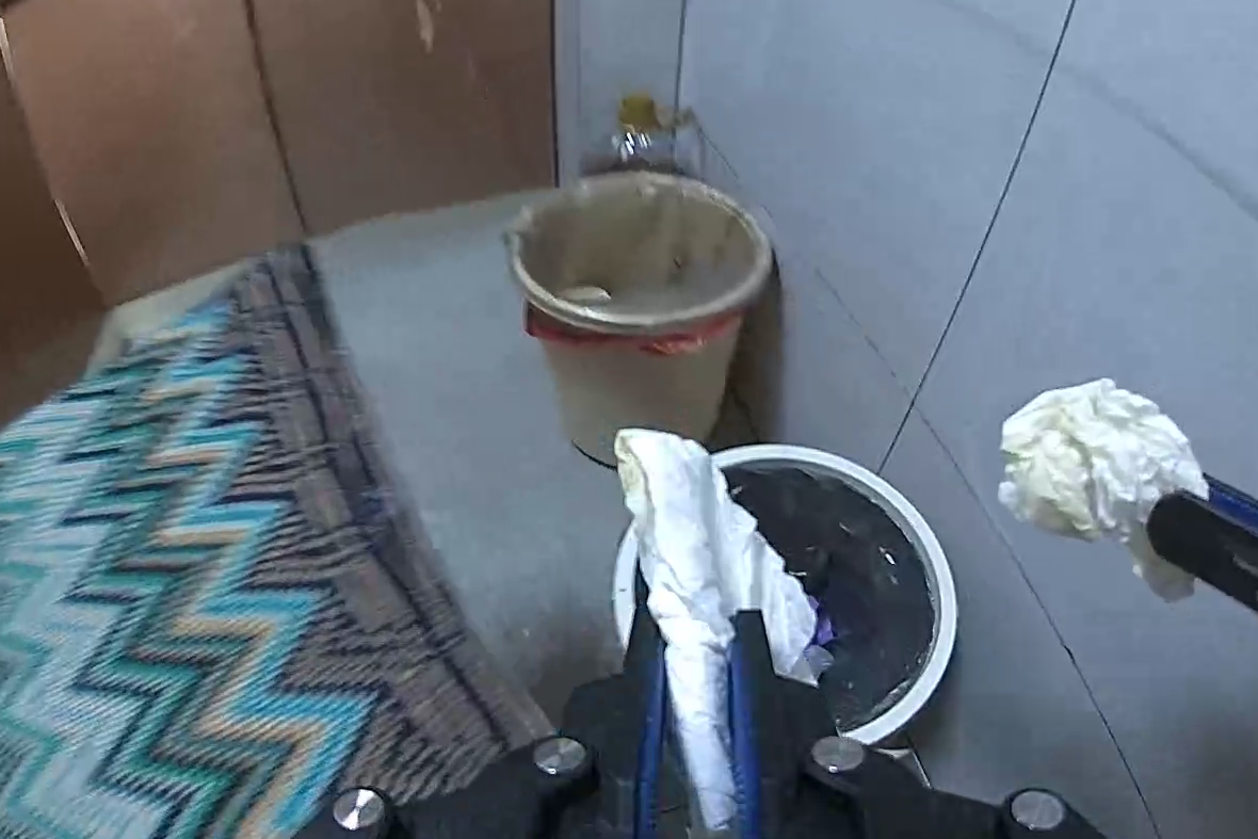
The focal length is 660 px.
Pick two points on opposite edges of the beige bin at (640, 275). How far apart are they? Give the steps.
Actual size ~ 23.5 cm
Opposite edges: (538, 338), (768, 276)
Apparent size = sqrt((768 - 538)**2 + (338 - 276)**2) = 238 px
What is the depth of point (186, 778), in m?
0.154
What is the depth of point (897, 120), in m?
0.431
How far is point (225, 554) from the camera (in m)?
0.206
